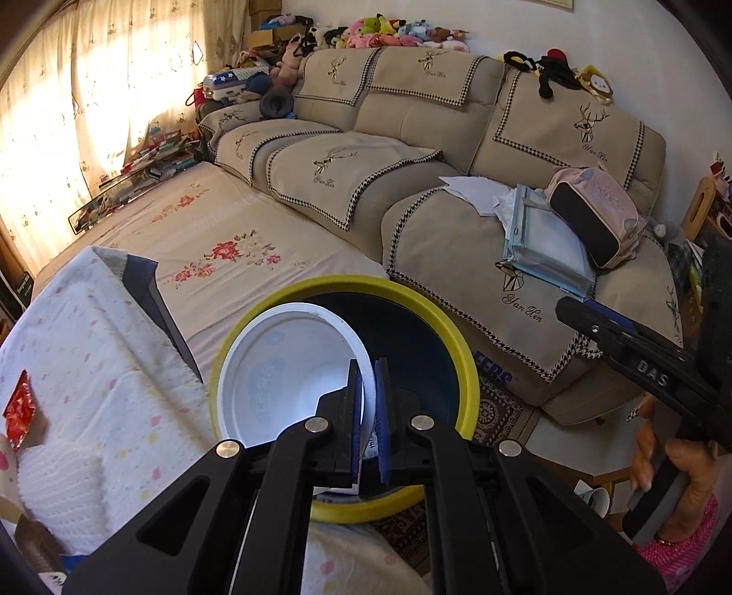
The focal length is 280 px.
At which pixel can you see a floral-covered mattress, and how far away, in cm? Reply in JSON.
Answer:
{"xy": [219, 229], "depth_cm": 119.9}

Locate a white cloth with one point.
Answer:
(91, 365)

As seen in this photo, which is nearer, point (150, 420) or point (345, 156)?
point (150, 420)

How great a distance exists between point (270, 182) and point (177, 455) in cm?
133.1

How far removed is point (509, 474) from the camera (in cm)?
5.3

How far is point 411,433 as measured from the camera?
7.3cm

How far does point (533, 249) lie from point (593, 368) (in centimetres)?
37.8

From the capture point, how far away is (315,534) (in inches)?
5.61

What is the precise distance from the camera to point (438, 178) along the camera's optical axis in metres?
0.968

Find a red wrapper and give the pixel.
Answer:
(20, 411)

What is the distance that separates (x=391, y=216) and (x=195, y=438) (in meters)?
0.805

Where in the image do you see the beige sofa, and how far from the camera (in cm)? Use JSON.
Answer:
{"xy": [412, 115], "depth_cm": 115.2}

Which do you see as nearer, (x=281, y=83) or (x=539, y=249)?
(x=539, y=249)

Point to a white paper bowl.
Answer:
[274,375]

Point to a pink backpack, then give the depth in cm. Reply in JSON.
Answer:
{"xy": [594, 215], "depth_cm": 52.9}

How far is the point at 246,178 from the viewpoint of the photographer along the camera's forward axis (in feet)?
4.553

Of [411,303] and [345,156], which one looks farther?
[345,156]

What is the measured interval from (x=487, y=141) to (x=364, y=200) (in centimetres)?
64.9

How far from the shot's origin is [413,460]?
0.066 m

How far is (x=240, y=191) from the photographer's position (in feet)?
4.739

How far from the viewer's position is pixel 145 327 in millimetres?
240

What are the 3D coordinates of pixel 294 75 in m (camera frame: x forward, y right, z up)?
(1.569, -0.521, 1.699)

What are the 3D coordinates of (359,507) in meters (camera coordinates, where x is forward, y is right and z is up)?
(0.161, -0.003, -0.147)
